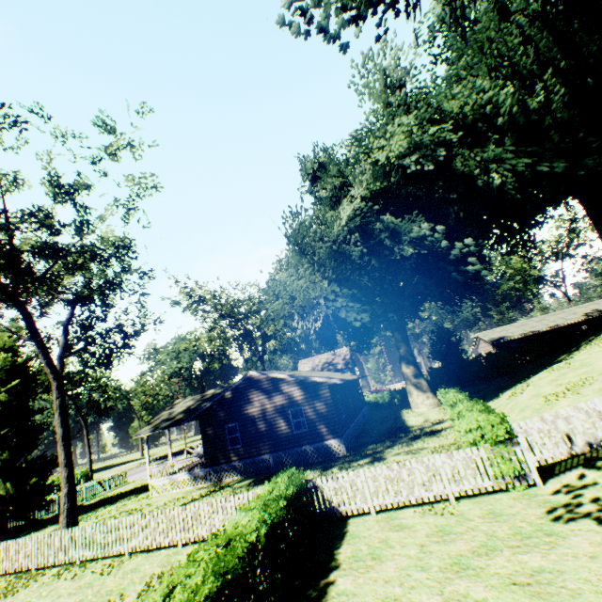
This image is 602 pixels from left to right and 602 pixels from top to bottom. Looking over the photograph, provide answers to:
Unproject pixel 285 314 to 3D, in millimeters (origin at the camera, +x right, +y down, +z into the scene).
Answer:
(-1557, 1368, 30188)

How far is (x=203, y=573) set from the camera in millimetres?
5332

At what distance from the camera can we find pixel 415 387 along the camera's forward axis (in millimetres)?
26719

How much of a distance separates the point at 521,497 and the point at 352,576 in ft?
17.7

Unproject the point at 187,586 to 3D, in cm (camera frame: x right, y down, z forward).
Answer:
(-194, 488, 515)

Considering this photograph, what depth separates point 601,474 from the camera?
8.40m

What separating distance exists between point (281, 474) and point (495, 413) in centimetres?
778

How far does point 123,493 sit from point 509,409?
31382 millimetres

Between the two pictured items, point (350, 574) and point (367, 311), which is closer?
point (350, 574)

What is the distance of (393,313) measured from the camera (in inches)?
862

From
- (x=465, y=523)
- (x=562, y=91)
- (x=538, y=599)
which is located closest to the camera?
(x=538, y=599)

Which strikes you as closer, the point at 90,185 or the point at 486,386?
the point at 90,185

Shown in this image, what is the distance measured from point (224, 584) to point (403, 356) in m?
24.9

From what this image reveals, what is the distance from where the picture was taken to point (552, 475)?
9273mm

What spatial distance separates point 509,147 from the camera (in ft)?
67.9

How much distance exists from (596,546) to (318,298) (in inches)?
824

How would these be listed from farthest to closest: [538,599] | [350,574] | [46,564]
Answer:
[46,564]
[350,574]
[538,599]

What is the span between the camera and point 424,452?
15281 mm

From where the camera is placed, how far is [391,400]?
4181cm

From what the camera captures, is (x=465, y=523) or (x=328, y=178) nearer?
(x=465, y=523)

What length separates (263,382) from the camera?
71.4ft

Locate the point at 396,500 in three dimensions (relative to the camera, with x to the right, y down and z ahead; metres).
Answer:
(3.11, 6.52, 9.82)

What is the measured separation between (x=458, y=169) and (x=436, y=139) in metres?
3.52
